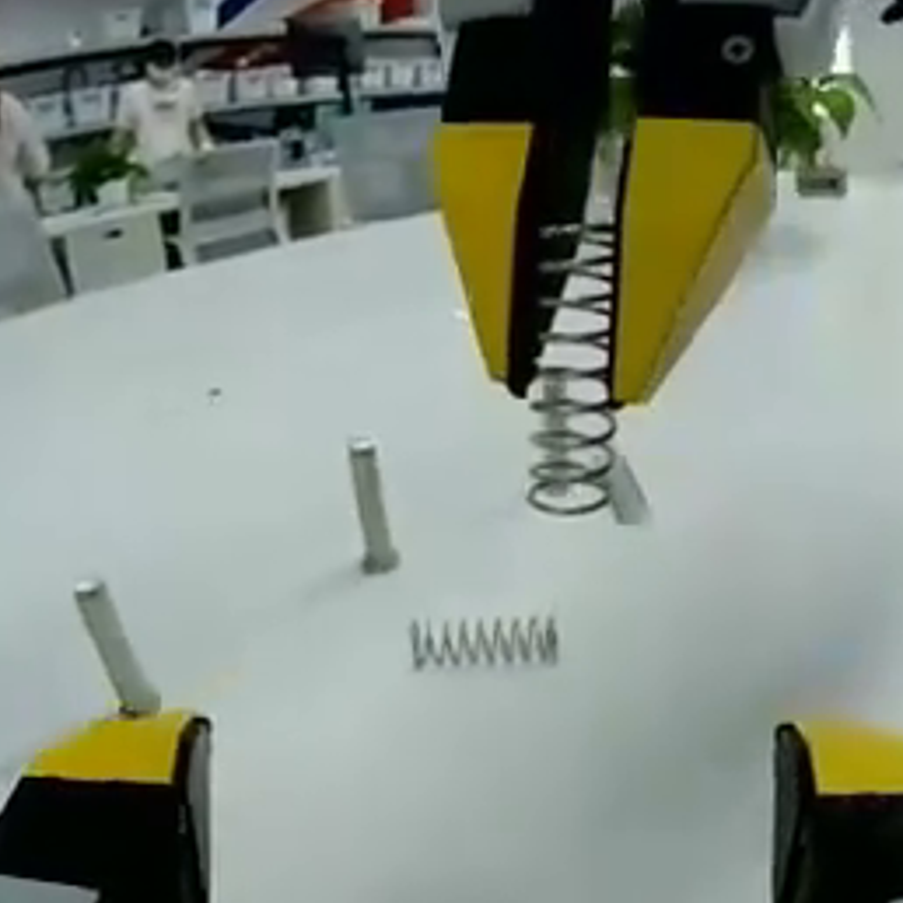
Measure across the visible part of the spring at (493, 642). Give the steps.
Real size ~ 5.4 cm
Opposite edges: (411, 645), (558, 641)
Size in pixels = sqrt((558 - 411)**2 + (645 - 641)**2) = 147 px
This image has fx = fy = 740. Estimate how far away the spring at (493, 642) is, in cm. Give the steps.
Depth = focal length * real size / size in pixels = 740 * 5.4 / 147 = 27.2 cm
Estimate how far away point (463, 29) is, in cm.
13.1
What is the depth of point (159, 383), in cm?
56.3
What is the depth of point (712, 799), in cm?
18.3
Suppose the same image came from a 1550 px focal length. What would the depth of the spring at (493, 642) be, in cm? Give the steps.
Depth = focal length * real size / size in pixels = 1550 * 5.4 / 147 = 56.9 cm
